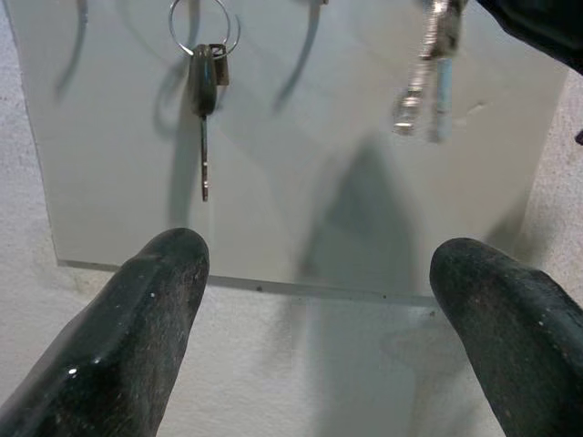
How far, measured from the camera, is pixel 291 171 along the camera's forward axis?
0.212m

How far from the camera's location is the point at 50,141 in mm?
220

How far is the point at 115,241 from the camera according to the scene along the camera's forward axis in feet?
0.791

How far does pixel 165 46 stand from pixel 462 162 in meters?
0.171

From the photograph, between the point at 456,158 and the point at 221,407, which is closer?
the point at 456,158

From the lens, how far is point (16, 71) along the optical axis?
20.7cm

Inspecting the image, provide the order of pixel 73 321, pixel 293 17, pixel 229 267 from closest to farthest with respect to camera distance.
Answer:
pixel 73 321 → pixel 293 17 → pixel 229 267

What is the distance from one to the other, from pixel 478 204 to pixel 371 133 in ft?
0.245

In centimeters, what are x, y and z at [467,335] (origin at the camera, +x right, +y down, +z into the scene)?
(3.9, 2.7, 8.5)

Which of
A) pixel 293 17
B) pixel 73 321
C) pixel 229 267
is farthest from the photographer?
pixel 229 267

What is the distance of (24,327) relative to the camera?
28.0 centimetres

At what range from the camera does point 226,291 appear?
0.249 meters

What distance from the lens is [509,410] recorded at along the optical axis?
7.0 cm

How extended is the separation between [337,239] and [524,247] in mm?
110

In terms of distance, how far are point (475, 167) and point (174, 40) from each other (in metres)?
0.175

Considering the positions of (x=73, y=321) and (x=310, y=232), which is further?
(x=310, y=232)

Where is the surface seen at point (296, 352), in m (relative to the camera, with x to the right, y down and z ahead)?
(0.000, 0.096, 0.263)

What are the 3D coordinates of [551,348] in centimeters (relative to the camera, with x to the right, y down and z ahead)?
(4.1, 2.1, 5.9)

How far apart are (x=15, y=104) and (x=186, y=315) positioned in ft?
0.691

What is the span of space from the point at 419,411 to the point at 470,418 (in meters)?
0.037

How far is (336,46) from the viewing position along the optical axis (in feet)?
0.611

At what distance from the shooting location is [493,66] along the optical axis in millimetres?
182

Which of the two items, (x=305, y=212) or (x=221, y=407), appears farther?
(x=221, y=407)
